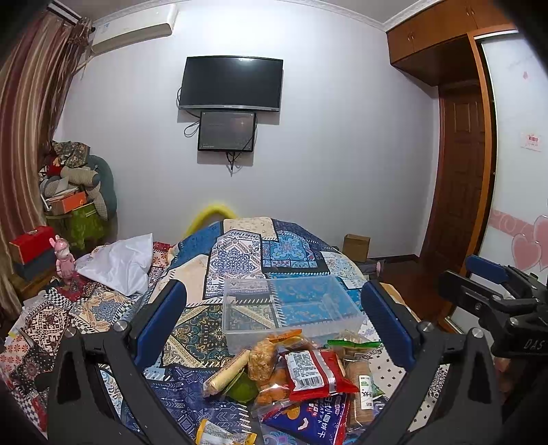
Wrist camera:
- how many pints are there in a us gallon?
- there are 8 pints in a us gallon.
- What's the range from the camera to the patchwork bedspread located at [247, 253]?
- Approx. 0.69 meters
- Seen from the camera, which is farther off, the spot at pixel [127, 92] or the point located at [120, 264]?
- The spot at pixel [127, 92]
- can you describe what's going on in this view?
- it's a room with a big patterned patchwork cover spread out, with a clear plastic bin and a pile of packaged food on top. two dark screens hang on the pale wall behind, and there's a curtain and some stacked stuff on the left and a dark wooden door on the right. black gripper arms with blue pads reach in from the edges.
- The spot at pixel [418, 235] — depth?
- Approx. 1.99 meters
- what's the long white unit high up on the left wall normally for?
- cooling or heating the room
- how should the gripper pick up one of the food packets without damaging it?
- gently, without squashing what's inside
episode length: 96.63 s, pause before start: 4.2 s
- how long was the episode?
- 96.63 s
- Checking: how far is the red packet located at [317, 371] from my camera right now?
- Approx. 0.22 meters
